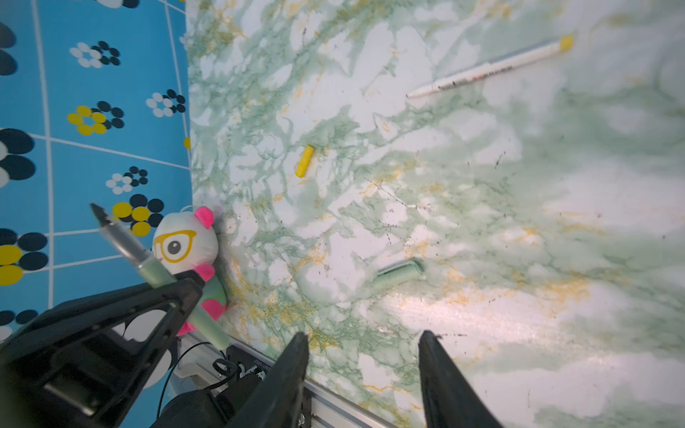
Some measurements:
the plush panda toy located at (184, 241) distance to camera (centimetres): 38.5
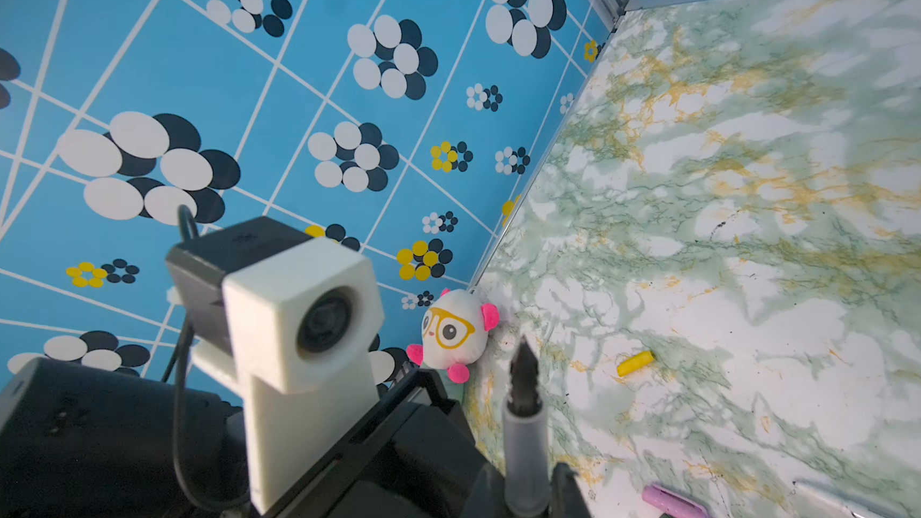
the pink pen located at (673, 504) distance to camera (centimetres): 30.7
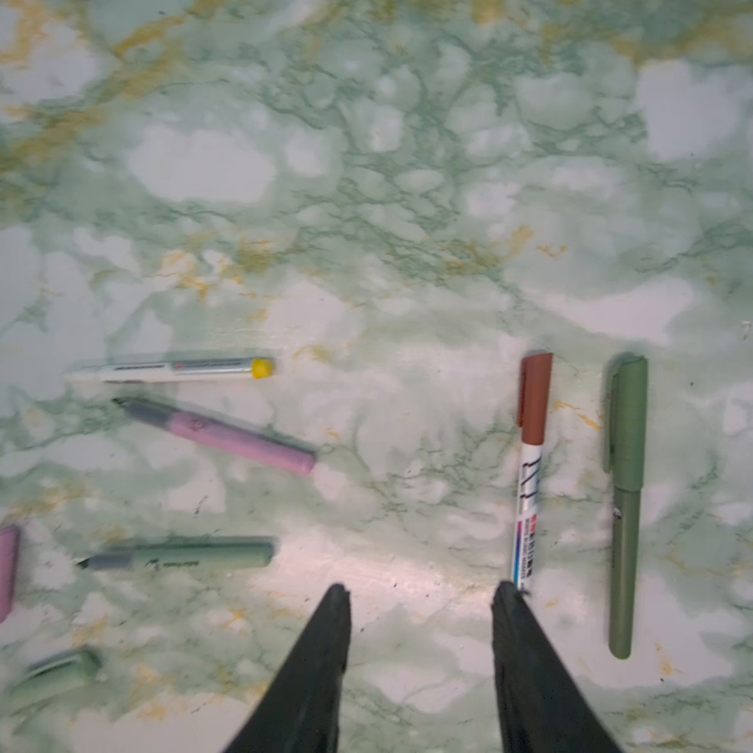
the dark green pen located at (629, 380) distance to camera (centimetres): 19.0
